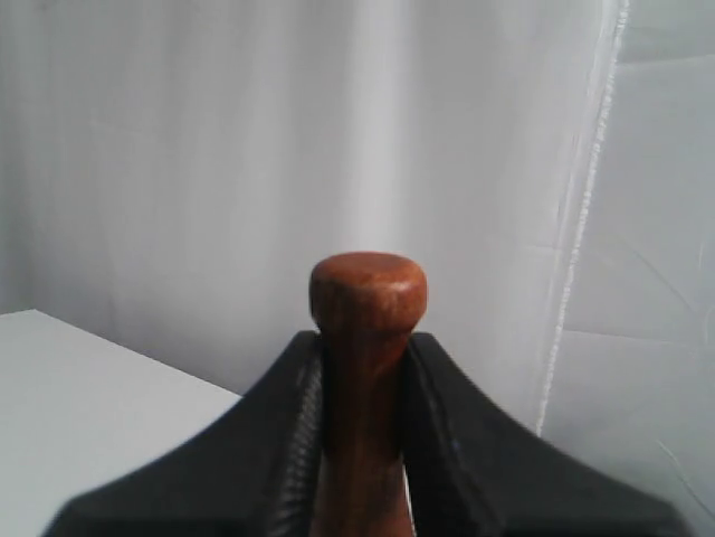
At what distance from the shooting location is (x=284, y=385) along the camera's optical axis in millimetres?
90

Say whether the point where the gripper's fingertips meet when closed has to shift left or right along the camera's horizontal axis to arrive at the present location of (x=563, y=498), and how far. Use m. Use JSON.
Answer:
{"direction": "right", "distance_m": 0.020}

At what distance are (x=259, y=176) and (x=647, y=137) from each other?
43.7cm

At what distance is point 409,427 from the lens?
3.05 inches

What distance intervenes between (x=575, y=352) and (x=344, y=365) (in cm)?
49.3

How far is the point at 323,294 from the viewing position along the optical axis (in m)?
0.109

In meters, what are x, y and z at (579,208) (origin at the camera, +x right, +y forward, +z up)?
(0.209, 0.519, 0.036)

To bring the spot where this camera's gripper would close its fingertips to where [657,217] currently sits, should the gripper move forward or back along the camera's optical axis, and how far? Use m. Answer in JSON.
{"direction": "forward", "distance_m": 0.370}

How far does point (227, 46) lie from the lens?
0.707 m

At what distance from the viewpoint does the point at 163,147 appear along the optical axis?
79.4 centimetres

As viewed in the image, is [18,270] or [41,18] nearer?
[41,18]

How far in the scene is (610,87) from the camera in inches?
19.51

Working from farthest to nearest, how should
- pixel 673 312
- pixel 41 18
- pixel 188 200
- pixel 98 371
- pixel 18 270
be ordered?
pixel 18 270 > pixel 41 18 > pixel 188 200 > pixel 98 371 > pixel 673 312

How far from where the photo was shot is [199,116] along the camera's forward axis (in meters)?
0.749

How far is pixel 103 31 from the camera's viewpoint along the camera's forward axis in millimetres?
834

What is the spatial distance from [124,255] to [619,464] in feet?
2.404

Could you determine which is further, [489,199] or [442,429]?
[489,199]

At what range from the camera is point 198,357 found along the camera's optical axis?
0.808m

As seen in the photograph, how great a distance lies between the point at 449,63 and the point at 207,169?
0.365 meters

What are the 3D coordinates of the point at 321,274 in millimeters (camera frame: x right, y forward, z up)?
(-7, 110, -6)

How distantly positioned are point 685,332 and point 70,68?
922 millimetres

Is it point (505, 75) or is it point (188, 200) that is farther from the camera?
point (188, 200)

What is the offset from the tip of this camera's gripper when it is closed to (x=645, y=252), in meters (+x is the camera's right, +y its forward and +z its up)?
(0.258, 0.379, 0.029)

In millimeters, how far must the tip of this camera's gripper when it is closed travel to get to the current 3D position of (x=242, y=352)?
667

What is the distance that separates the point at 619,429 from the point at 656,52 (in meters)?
0.344

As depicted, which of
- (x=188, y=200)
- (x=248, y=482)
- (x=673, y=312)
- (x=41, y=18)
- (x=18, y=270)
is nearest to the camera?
(x=248, y=482)

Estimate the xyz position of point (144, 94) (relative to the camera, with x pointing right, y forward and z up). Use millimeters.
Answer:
(-306, 801, 219)
